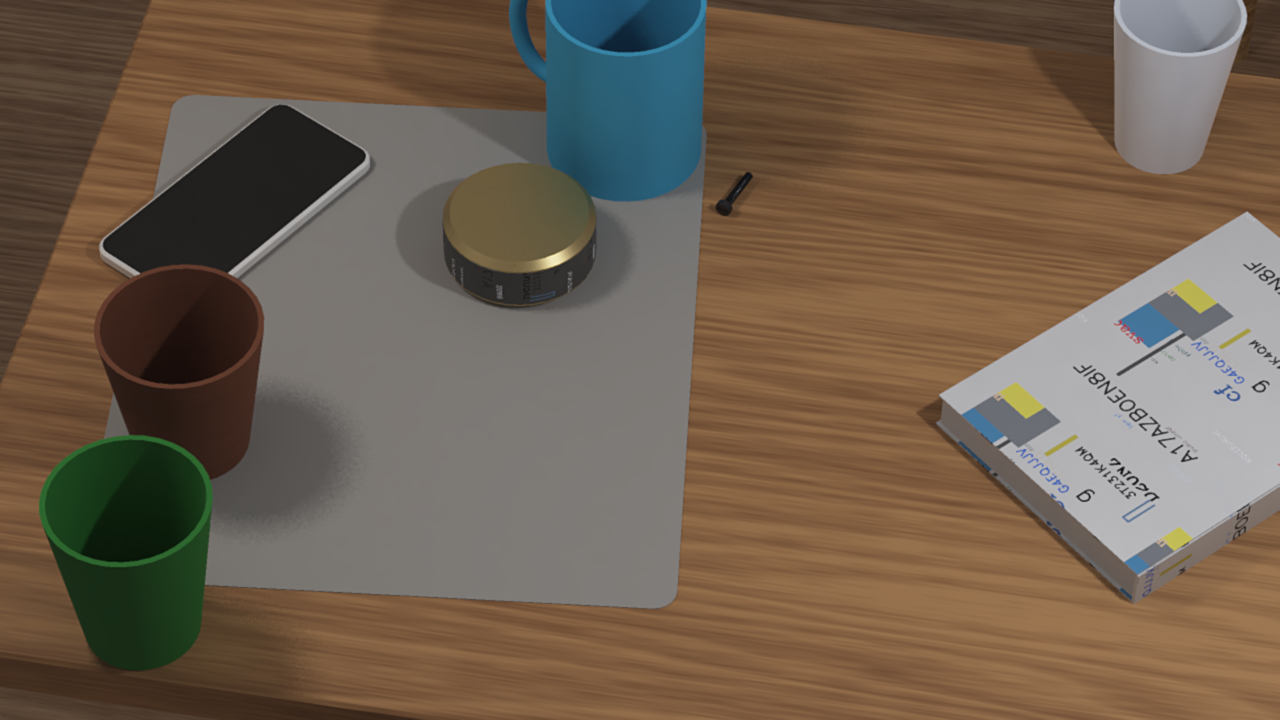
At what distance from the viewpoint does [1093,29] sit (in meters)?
3.252

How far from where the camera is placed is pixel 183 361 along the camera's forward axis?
2.000m

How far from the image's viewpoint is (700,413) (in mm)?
2017

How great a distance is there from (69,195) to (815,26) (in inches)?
41.23

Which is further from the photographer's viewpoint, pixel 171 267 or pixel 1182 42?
pixel 1182 42

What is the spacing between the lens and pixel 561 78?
2.078 metres

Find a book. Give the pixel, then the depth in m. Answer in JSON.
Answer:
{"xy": [1144, 412], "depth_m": 1.991}

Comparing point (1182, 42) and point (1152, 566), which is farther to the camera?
point (1182, 42)

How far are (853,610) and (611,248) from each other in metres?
0.286

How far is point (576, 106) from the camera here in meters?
2.082

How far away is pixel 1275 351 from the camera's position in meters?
2.022

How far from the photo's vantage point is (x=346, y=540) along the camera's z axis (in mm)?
1954

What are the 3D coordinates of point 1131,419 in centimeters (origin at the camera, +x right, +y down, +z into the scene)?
(26.1, 3.2, 198.7)

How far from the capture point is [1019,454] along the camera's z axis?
1970 mm

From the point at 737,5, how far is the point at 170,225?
124.4 cm

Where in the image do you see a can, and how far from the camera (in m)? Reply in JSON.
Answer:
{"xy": [519, 234], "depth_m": 2.057}

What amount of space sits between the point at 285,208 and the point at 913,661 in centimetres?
46.0

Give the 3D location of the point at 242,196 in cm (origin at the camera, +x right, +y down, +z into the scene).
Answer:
(-22.4, -9.2, 211.2)
